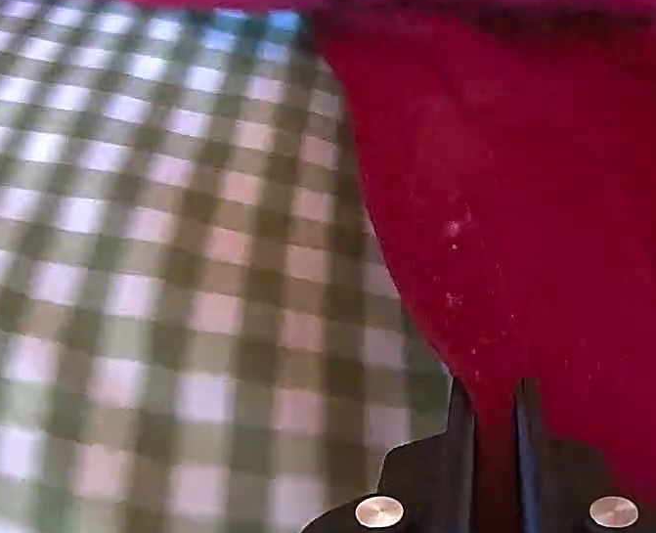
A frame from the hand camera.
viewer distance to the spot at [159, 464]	17.9cm
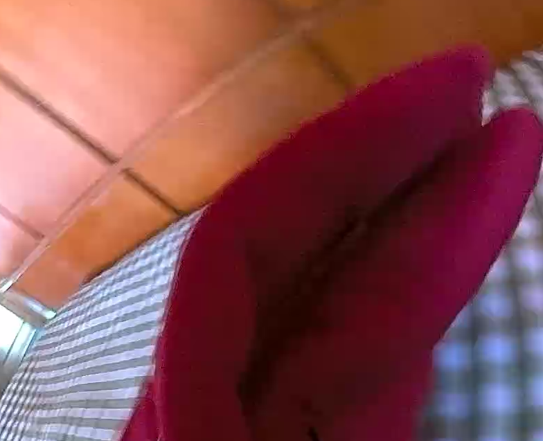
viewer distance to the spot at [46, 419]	58.9cm
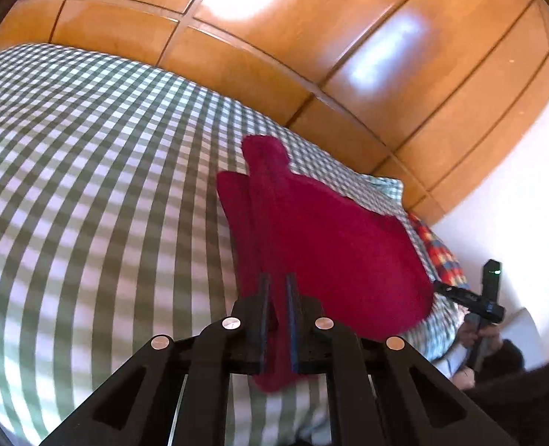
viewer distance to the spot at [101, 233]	14.6cm
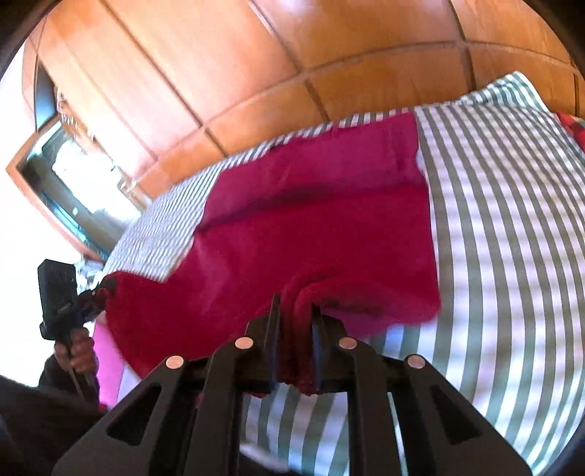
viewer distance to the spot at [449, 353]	13.0cm
